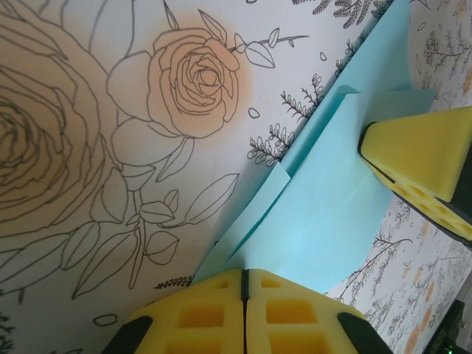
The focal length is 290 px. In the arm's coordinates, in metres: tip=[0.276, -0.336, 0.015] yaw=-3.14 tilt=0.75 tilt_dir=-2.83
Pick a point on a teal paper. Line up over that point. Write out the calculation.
Teal paper: at (324, 221)
Going straight down, the gripper lands at: (239, 279)
Gap right in the image ~ 0.048 m
Gap up in the image ~ 0.007 m
Image right, in the arm's axes = (cos(yaw), sin(yaw)) = (cos(-3.14), sin(-3.14)) = (-1.000, -0.002)
Image up, in the arm's axes = (-sin(yaw), cos(yaw)) = (0.002, -1.000)
Move = gap right * image right + gap up * image up = 0.048 * (-1.000, -0.002) + 0.007 * (0.002, -1.000) = (-0.048, -0.007) m
Target = tip + move = (0.276, -0.336) + (-0.048, -0.007) = (0.228, -0.343) m
Length of the move = sqrt((-0.048)**2 + (-0.007)**2) = 0.049 m
Already lined up (within 0.02 m)? 0.049 >= 0.02, so no
